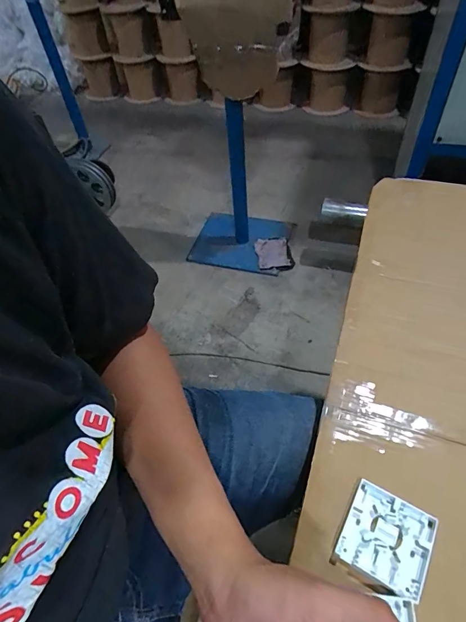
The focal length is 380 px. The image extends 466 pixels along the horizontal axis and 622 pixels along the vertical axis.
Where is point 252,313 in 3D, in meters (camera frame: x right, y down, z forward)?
(0.082, 0.010, 1.547)

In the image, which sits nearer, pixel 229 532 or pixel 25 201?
pixel 25 201

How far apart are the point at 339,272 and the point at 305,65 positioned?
1641 millimetres

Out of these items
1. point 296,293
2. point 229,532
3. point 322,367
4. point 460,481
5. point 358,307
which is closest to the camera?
point 229,532

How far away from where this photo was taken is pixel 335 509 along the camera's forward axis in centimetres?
43.9

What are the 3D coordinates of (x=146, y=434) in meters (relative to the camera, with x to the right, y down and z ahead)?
(-0.076, 0.108, 0.329)

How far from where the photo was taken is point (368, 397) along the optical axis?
52.2 cm

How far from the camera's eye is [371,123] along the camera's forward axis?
7.698 ft

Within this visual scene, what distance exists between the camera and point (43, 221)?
242mm

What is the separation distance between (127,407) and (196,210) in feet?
5.863

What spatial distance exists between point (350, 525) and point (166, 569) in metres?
0.207

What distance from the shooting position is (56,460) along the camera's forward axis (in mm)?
224

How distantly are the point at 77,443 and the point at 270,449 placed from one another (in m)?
0.295

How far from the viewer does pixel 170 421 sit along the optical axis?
1.129 ft

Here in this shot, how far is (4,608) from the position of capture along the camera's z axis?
8.68 inches

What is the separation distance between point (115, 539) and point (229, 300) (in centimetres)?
129.4

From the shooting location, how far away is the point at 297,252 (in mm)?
1885

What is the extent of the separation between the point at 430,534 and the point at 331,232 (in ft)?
4.862

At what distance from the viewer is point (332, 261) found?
1.729 meters

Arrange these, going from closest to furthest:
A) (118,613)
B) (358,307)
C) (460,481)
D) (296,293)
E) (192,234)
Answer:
(118,613)
(460,481)
(358,307)
(296,293)
(192,234)

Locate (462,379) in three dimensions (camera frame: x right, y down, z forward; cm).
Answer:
(32.3, 9.6, 52.9)

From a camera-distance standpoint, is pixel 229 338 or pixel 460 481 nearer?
pixel 460 481

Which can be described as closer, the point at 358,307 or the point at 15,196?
the point at 15,196
